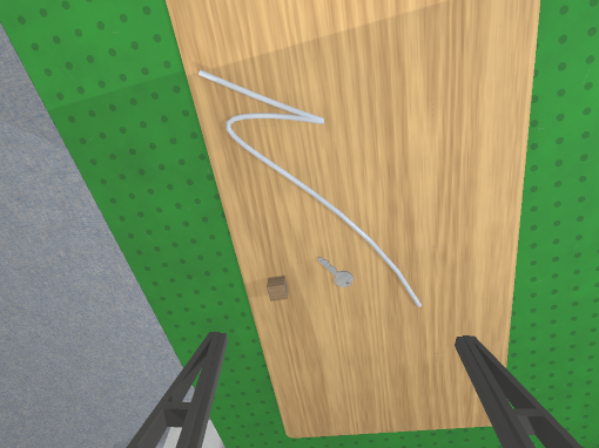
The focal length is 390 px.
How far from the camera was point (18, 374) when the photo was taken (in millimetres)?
1969

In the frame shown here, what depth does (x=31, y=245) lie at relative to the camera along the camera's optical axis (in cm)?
160.5

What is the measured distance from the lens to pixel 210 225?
45.5 cm

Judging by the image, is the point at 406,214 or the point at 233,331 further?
the point at 233,331

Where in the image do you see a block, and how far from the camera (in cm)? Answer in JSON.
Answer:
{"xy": [277, 287], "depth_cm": 46.3}

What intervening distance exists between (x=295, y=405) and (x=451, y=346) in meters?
0.24

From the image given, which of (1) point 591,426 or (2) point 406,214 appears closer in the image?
(2) point 406,214

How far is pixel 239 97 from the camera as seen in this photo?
1.261 ft

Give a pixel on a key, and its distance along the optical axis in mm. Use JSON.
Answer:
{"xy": [338, 276], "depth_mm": 474}

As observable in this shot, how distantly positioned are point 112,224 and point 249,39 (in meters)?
0.27

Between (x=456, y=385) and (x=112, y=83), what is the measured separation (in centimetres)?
57.7

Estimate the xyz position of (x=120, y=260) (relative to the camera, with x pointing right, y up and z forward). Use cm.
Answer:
(-75.7, -15.5, 162.3)

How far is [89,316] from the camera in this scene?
177.0 cm

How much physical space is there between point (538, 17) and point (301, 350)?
456 millimetres

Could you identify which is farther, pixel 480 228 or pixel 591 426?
pixel 591 426

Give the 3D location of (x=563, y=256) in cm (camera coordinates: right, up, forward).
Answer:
(30.6, -3.7, 45.6)

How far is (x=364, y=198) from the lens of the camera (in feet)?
1.41

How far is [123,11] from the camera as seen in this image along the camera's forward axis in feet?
1.16

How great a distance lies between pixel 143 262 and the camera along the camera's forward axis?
19.00 inches
